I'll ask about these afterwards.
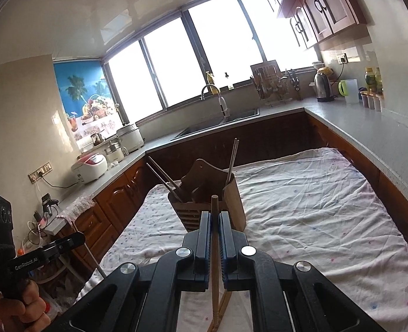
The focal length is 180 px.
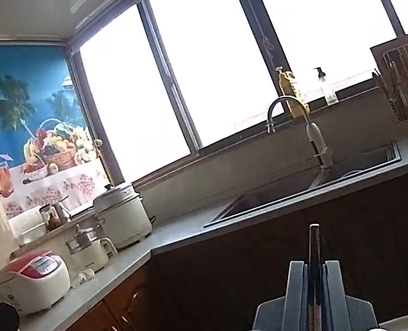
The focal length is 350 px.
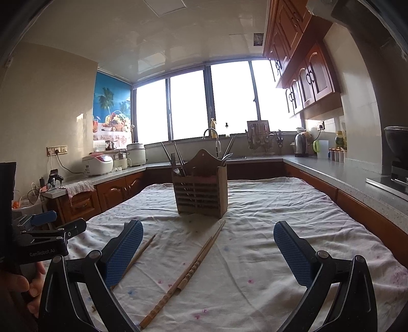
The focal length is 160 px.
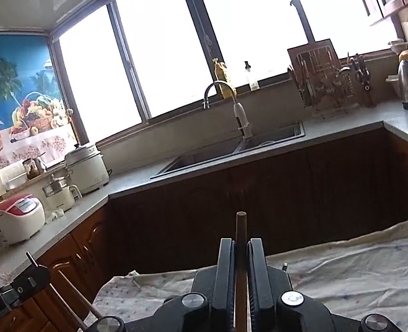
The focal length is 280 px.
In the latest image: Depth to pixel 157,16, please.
1.85 meters

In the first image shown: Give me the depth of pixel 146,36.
1.84 meters

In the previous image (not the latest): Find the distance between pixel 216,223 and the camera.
0.38 meters

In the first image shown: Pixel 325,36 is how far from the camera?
0.73 meters

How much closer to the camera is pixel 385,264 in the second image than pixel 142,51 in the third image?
0.39 meters

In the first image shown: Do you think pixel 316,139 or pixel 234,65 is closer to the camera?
pixel 316,139

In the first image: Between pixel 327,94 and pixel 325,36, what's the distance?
0.45 meters

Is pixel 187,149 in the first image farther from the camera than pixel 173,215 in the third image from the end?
no

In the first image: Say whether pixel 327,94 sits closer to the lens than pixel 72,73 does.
yes

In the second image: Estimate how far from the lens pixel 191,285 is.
1.43 meters

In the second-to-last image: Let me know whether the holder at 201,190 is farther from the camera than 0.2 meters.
yes

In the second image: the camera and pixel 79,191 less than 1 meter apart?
no

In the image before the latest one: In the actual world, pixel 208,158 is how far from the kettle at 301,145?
1.23 meters

